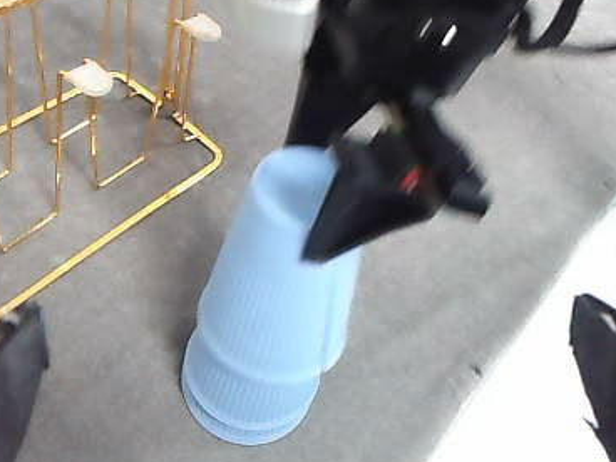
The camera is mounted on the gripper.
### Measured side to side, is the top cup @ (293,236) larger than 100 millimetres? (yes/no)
No

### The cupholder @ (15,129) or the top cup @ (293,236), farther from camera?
The cupholder

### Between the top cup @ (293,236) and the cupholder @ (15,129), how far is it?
32.9 centimetres

